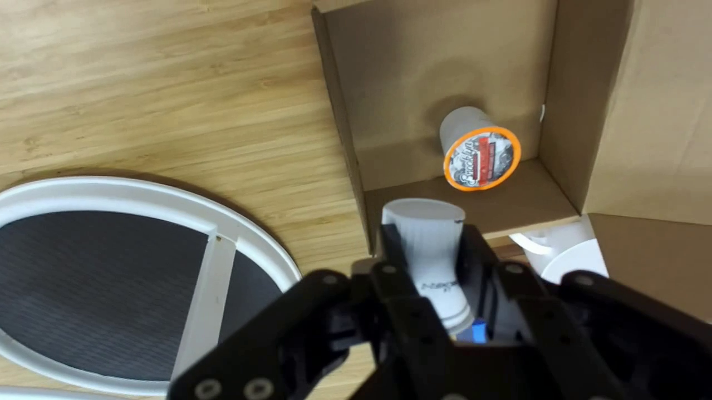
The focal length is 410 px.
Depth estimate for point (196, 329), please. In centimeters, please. About 24.9 cm.
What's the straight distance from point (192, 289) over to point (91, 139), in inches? I get 6.1 in.
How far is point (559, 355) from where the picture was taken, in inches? It's roughly 3.3 in from the lens.
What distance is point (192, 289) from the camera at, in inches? Looks like 14.7 in.
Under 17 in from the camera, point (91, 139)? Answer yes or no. yes
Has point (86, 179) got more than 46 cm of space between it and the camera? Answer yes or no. no
